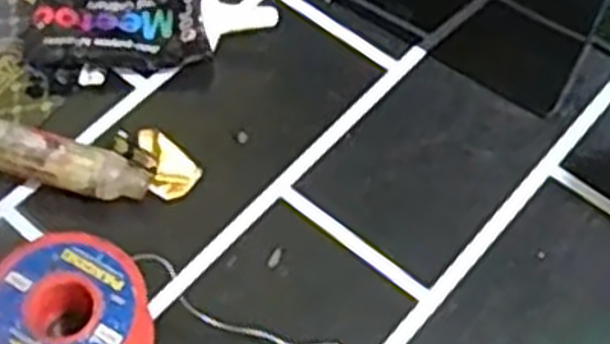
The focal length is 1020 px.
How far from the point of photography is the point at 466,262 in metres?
0.375

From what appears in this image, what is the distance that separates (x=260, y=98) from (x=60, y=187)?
0.089m

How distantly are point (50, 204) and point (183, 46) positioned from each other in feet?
0.267

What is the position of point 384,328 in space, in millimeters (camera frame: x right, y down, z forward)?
(27, 54, 360)

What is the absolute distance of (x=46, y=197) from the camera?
0.385 m

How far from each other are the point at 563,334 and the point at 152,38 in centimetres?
19.4

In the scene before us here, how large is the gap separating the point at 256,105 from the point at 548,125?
4.56 inches

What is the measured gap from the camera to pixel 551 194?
394 mm

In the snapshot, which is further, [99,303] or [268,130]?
[268,130]

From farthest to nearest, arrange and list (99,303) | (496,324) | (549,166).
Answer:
(549,166)
(496,324)
(99,303)

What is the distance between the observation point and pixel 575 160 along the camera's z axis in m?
0.403

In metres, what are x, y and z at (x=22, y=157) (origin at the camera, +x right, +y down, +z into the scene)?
(-0.103, -0.005, 0.368)

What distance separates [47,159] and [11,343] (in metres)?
0.074

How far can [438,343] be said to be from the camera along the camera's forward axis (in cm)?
35.8

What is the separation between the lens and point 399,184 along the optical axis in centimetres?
39.2

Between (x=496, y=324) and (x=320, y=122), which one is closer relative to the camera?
(x=496, y=324)

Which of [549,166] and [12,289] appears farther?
[549,166]

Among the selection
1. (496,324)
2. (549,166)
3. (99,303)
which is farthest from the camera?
(549,166)

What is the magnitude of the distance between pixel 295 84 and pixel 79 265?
0.123 metres

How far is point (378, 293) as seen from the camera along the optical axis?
1.202 ft

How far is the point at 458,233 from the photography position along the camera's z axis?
0.381m

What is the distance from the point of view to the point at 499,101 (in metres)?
0.413

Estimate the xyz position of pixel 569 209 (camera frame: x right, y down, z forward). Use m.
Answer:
(0.099, 0.014, 0.391)
